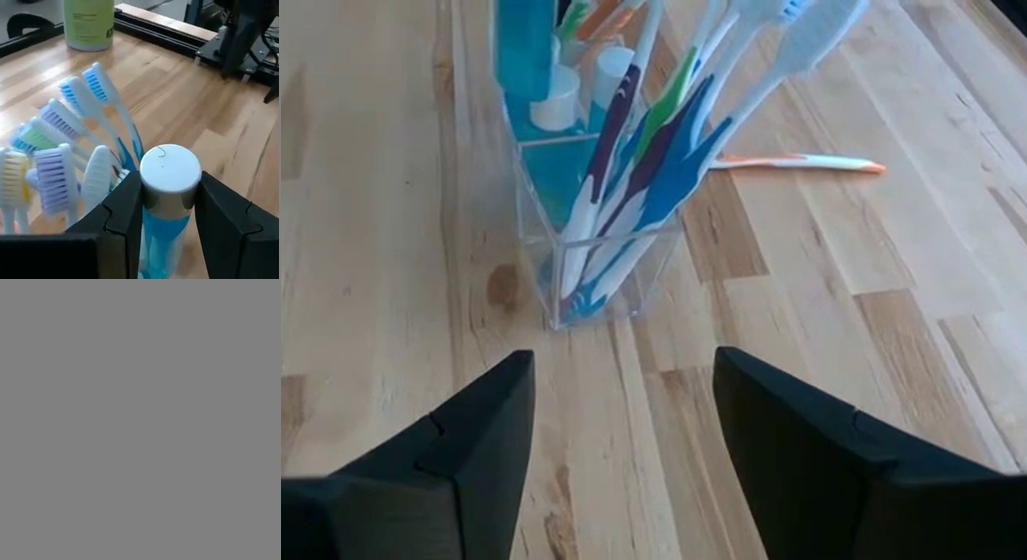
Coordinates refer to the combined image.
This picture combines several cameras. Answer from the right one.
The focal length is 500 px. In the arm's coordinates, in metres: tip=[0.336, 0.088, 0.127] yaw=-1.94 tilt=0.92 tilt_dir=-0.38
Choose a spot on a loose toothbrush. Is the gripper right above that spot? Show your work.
Loose toothbrush: pixel (796, 164)
Where the gripper would land: (605, 485)
Gap right in the image ≈ 0.132 m
Gap up in the image ≈ 0.202 m
Image right, in the arm's axes = (cos(yaw), sin(yaw)) = (cos(-1.94), sin(-1.94)) = (-0.361, -0.933)
Image up, in the arm's axes = (-sin(yaw), cos(yaw)) = (0.933, -0.361)
Move = gap right · image right + gap up · image up = 0.132 · (-0.361, -0.933) + 0.202 · (0.933, -0.361) = (0.141, -0.196) m
Goal = tip + move = (0.336, 0.088) + (0.141, -0.196) = (0.477, -0.108) m
Distance to move = √(0.141² + (-0.196)²) = 0.241 m
Lined up (within 0.02 m)? 0.241 ≥ 0.02, so no
